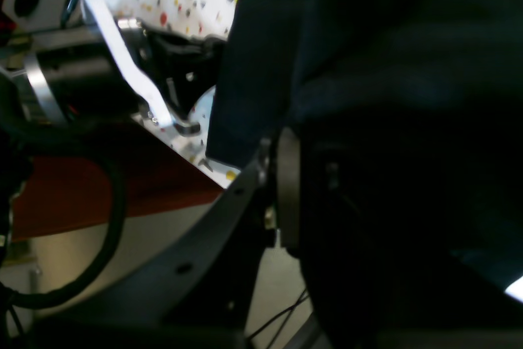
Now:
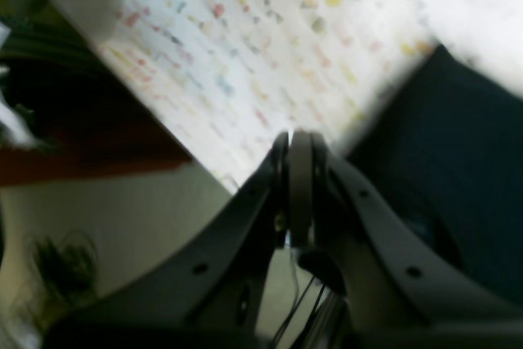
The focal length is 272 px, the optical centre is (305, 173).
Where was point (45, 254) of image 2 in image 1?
hidden
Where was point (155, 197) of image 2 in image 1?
hidden
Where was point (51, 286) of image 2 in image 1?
hidden
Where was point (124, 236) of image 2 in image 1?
hidden
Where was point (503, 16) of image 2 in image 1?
out of view
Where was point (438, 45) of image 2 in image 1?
out of view
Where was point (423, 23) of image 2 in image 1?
out of view
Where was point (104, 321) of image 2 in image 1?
on the gripper
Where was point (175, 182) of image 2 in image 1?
hidden
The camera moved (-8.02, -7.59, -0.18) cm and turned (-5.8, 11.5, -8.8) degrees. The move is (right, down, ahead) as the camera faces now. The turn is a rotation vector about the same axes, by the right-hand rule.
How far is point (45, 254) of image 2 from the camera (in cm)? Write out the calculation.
Same point in image 1: hidden, so can't triangulate
Depth by eye ≈ 166.4 cm
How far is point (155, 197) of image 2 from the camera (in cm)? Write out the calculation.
Same point in image 1: hidden, so can't triangulate
Depth by eye ≈ 127.7 cm
